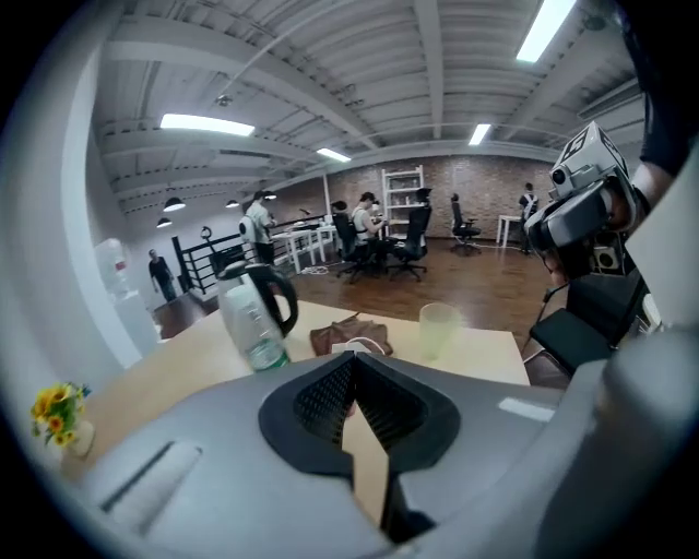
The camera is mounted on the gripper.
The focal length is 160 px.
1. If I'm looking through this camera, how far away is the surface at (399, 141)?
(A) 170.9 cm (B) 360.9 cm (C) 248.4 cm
(B) 360.9 cm
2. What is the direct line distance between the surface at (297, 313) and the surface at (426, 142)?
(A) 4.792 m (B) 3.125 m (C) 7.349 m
(A) 4.792 m
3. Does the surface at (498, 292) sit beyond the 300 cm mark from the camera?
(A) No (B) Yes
(A) No
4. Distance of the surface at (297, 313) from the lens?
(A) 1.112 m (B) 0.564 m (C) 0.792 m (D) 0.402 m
(D) 0.402 m
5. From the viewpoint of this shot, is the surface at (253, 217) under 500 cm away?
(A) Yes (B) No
(A) Yes
